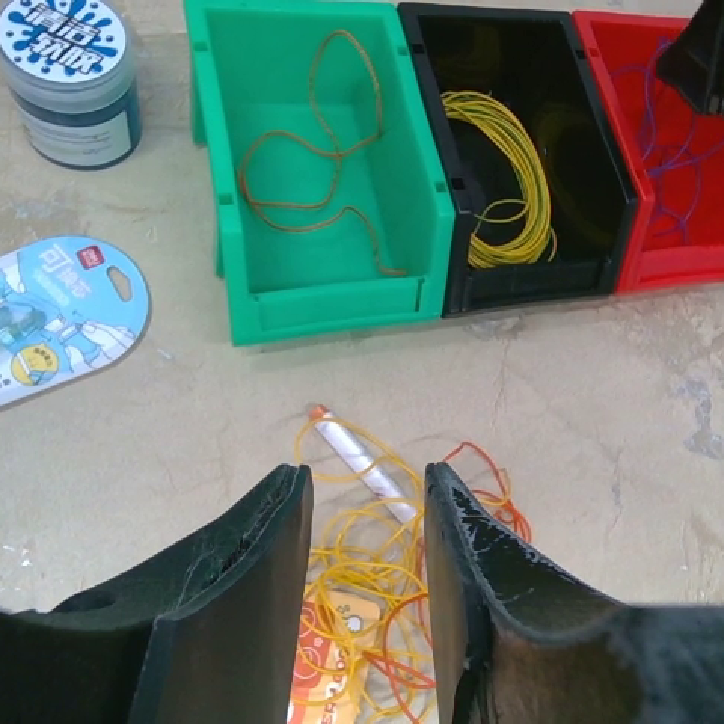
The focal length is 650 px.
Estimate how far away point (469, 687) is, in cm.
6.7
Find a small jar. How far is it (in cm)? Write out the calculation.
Position in the image: (68, 59)
Edges: (11, 89), (134, 77)
Apparent span = sqrt((134 - 11)^2 + (89 - 77)^2) = 124 px
Actual span: about 5.9 cm
Depth = focal length * actual span / apparent span = 650 * 5.9 / 124 = 30.9 cm
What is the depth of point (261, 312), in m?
0.334
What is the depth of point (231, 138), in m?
0.401
